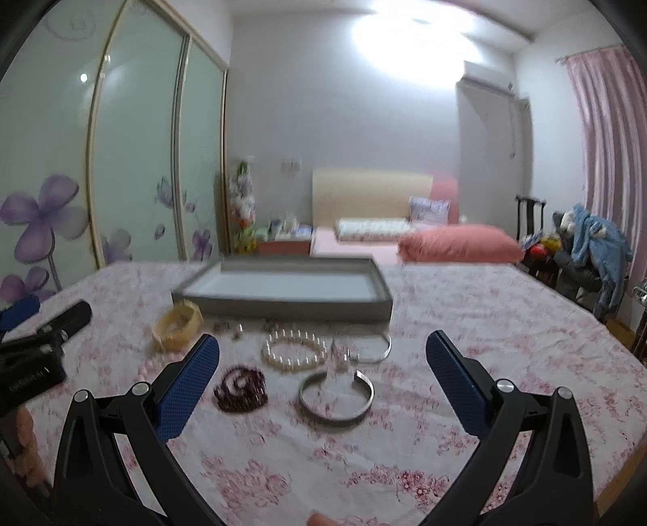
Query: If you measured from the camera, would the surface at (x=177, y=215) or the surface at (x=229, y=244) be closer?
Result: The surface at (x=177, y=215)
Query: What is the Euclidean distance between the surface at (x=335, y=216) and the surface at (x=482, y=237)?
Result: 1.37 m
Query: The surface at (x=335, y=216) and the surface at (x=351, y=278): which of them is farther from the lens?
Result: The surface at (x=335, y=216)
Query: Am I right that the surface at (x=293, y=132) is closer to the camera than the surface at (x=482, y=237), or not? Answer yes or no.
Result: No
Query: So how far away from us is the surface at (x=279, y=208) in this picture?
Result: 2.33 m
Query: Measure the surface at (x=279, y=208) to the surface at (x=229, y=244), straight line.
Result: 0.62 m
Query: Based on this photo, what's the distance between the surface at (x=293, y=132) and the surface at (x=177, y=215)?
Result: 1.32 m
